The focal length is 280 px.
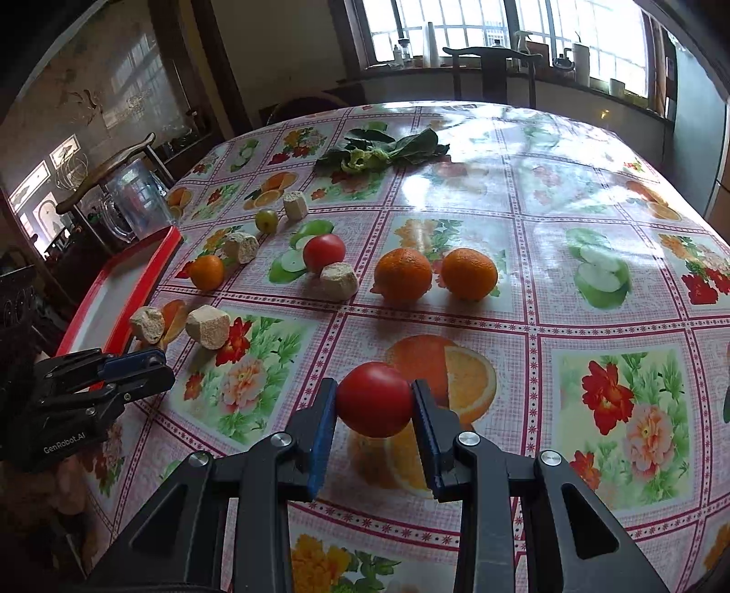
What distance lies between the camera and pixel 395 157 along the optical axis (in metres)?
0.300

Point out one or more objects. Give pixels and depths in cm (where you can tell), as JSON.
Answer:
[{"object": "red tomato", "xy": [375, 398], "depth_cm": 10.2}, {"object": "clear jug", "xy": [137, 205]}]

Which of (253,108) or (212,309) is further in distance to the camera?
(253,108)

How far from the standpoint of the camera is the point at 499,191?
9.40 inches

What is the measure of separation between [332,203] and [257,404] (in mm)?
218

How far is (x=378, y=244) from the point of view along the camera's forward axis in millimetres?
225

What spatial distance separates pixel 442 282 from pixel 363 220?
0.353 ft

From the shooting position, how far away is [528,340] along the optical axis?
14.6 centimetres

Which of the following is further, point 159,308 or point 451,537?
point 159,308

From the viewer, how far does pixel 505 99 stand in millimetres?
900

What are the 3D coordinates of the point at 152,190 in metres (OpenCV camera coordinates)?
(-0.351, -0.198, 0.315)

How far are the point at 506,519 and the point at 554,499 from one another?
0.62 inches

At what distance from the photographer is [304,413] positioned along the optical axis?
0.090 meters

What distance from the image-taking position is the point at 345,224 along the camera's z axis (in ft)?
0.829

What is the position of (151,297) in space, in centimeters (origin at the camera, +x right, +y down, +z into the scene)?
(-26.4, -2.0, 26.1)

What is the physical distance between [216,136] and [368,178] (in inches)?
63.20

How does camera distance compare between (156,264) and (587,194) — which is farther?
(156,264)

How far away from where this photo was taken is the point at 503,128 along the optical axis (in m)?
0.304
